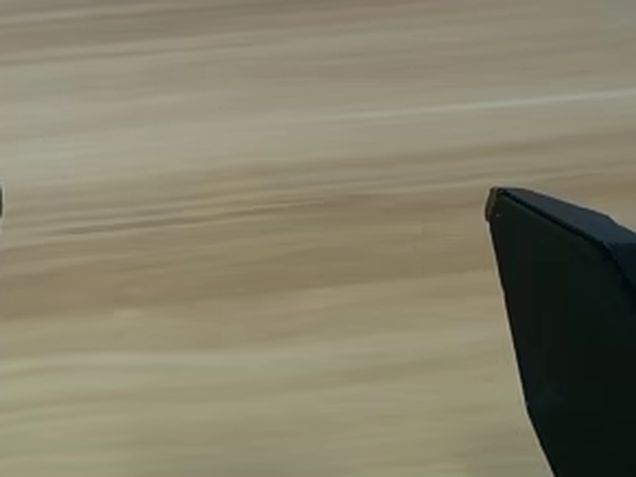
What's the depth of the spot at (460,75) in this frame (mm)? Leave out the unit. 348
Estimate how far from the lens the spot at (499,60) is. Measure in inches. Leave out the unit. 14.1
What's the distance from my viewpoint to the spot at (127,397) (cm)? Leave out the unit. 22.6
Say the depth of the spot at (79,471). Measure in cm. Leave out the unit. 21.0
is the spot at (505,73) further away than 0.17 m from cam yes
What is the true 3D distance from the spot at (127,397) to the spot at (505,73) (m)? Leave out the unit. 0.205
